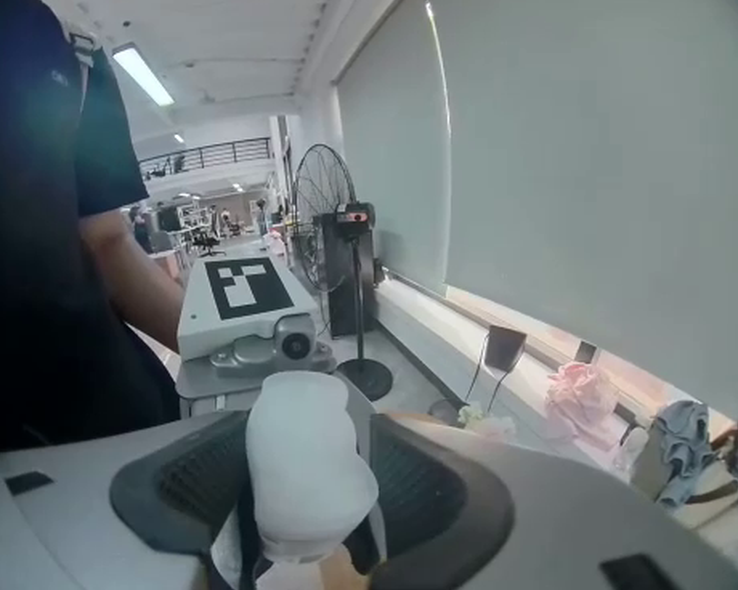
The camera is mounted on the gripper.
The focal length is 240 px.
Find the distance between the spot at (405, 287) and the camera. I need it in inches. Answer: I'd estimate 83.9 inches.
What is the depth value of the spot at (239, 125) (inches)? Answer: 150.0 inches, roughly.
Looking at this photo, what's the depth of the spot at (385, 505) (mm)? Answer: Roughly 93 millimeters from the viewpoint.
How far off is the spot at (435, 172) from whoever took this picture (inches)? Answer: 55.4 inches or so.
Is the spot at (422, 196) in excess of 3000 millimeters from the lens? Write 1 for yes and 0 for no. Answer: 0
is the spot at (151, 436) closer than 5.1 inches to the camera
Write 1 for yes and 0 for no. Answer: 1
